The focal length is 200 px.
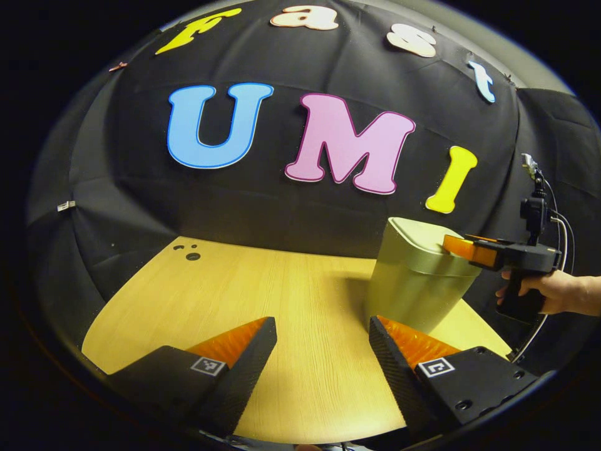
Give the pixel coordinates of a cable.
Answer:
(534, 334)

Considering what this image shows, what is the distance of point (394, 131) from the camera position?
482mm

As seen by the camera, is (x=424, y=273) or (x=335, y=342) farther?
(x=335, y=342)

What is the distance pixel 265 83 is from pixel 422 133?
0.49 meters

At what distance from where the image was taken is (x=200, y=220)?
66.0 centimetres

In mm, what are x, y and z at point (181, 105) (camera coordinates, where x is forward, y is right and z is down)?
(405, -358, -395)

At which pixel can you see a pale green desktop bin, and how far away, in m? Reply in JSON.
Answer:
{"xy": [412, 287], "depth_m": 0.309}

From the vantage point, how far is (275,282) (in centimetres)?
58.0

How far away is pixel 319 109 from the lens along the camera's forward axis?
452mm

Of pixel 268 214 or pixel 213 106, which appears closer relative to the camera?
pixel 213 106

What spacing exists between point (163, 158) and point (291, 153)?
0.41m

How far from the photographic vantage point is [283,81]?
40.7cm

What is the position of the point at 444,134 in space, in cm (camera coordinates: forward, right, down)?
(46.6, 45.8, -34.6)

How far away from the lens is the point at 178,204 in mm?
607

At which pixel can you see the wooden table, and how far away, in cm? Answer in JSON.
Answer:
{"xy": [268, 294], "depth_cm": 51.9}

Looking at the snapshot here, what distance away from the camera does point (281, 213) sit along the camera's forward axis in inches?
25.13

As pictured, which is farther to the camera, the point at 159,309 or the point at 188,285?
the point at 188,285

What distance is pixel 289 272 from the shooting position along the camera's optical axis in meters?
0.64

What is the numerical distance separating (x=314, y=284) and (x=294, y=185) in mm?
344

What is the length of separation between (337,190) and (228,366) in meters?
0.57
